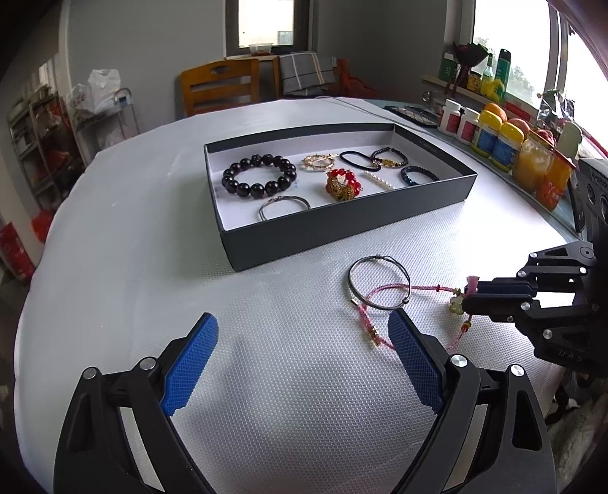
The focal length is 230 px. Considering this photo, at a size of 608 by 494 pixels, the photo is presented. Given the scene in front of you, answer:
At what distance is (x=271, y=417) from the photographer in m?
0.102

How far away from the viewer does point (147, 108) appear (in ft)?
2.782

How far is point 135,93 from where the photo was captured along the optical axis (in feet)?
2.439

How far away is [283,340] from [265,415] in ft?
0.157

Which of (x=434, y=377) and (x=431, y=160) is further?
(x=431, y=160)

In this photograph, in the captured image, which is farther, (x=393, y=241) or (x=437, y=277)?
(x=393, y=241)

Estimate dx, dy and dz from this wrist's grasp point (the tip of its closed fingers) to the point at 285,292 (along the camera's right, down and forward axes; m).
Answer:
(-0.012, -0.007, 0.027)

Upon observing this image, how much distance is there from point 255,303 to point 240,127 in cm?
37.3

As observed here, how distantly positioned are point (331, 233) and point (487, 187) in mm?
316

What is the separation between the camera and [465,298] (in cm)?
13.4

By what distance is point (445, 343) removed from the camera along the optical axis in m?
0.129

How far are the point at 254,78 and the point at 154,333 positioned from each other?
4.052 ft

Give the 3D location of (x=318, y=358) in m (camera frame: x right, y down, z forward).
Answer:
(0.008, 0.063, 0.127)

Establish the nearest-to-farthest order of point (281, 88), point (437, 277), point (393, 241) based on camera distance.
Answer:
1. point (437, 277)
2. point (393, 241)
3. point (281, 88)

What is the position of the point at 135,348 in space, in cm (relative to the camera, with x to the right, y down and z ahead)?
(-11.5, 6.7, 11.9)

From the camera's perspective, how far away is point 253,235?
0.147 m

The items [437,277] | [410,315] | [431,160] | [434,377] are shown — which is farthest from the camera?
[431,160]

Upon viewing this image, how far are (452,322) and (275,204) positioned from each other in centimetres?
18.4

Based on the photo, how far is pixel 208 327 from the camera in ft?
0.338

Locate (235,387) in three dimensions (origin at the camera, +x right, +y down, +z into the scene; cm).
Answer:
(-3.9, 7.7, 11.3)

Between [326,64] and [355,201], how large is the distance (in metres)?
1.243

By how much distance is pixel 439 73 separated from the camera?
0.714 m

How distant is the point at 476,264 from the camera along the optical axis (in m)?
0.177

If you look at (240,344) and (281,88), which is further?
(281,88)

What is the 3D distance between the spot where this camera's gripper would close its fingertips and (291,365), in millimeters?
33

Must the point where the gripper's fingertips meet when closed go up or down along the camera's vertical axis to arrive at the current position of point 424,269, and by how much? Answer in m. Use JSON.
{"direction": "up", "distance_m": 0.020}

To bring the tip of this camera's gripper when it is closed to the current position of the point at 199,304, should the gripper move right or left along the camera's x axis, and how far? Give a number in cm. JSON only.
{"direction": "left", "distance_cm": 7.2}
